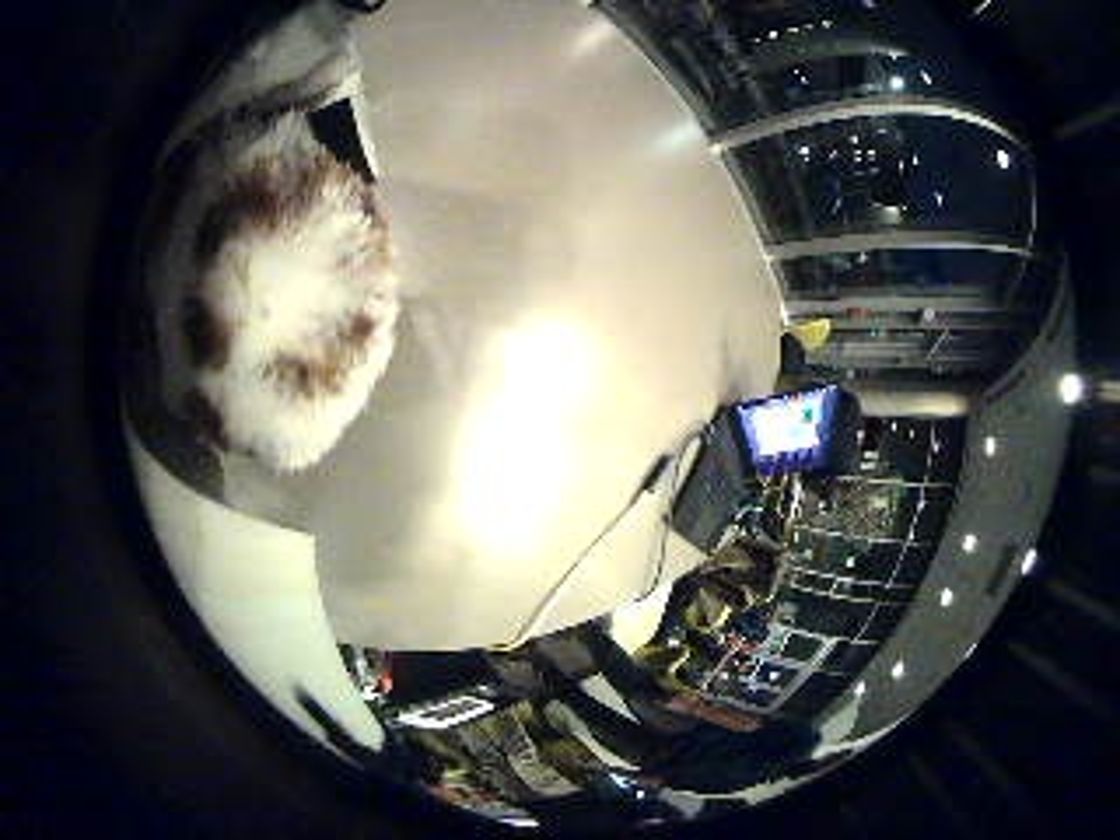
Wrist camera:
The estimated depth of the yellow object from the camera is 1.78 metres.
